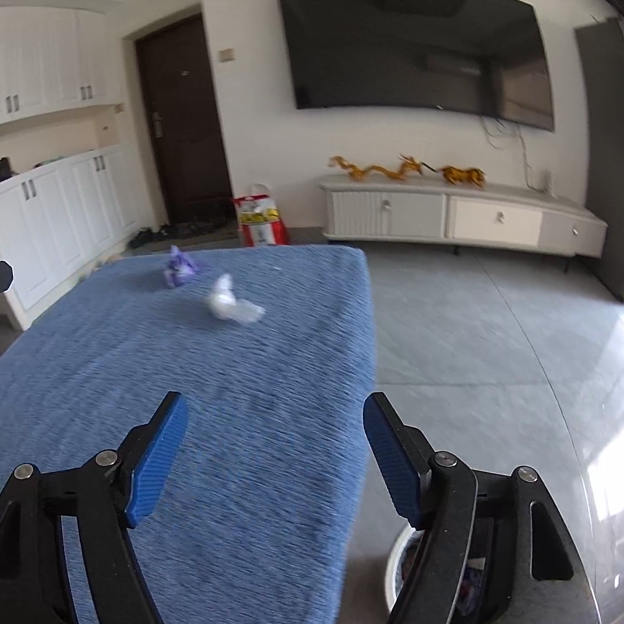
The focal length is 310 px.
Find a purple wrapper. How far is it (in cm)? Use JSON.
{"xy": [181, 268], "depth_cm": 47.2}
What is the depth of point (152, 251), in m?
2.226
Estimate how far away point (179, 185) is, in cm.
256.8
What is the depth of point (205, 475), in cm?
21.0
